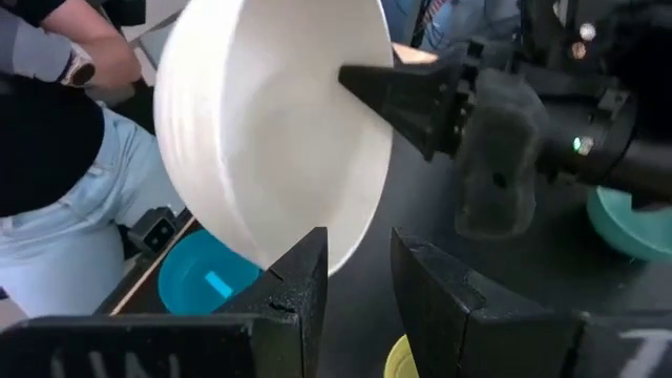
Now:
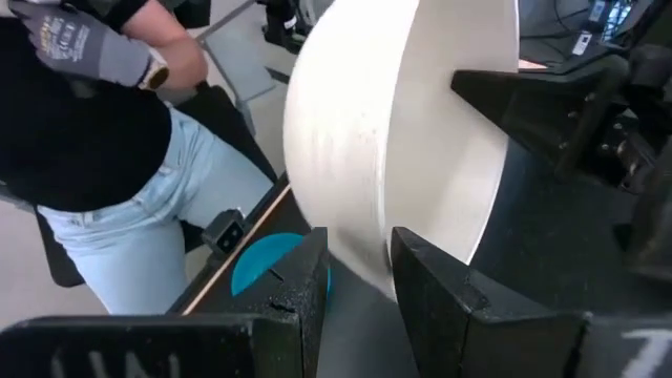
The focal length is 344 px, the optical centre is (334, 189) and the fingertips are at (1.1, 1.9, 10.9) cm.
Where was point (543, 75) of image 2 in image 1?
[416, 68]
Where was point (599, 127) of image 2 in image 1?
[449, 113]
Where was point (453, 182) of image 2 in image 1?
[350, 173]
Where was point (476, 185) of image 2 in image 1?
[368, 174]
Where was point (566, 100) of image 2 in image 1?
[428, 90]
